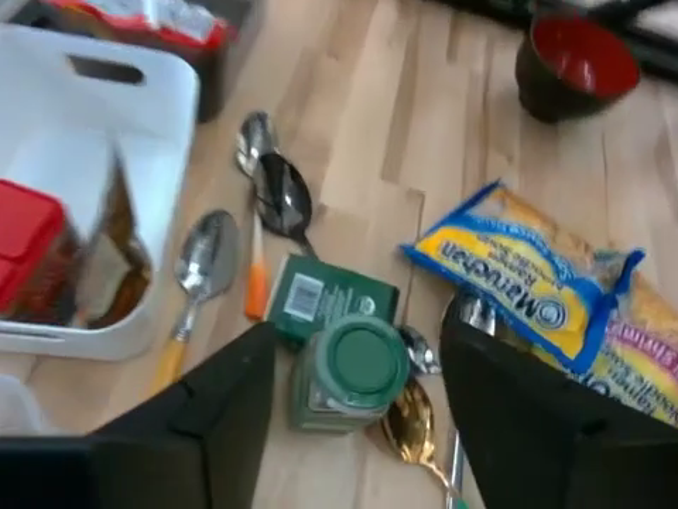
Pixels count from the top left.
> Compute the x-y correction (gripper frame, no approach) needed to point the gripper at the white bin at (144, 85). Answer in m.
In the gripper frame, pointing the fingers straight at the white bin at (144, 85) calls for a shift of 0.135 metres to the left and 0.061 metres up.
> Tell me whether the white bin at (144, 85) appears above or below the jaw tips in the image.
In the image, the white bin at (144, 85) is above the jaw tips.
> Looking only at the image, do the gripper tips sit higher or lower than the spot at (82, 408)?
In the image, the gripper tips appear higher than the spot at (82, 408).
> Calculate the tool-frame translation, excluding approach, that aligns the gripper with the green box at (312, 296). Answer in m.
You'd move 0.014 metres to the left and 0.069 metres down.
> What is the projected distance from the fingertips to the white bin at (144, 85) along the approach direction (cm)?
25.2 centimetres along the approach axis.
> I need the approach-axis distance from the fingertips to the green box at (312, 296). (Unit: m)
Roughly 0.176 metres.
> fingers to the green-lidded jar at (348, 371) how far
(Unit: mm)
approx 99 millimetres
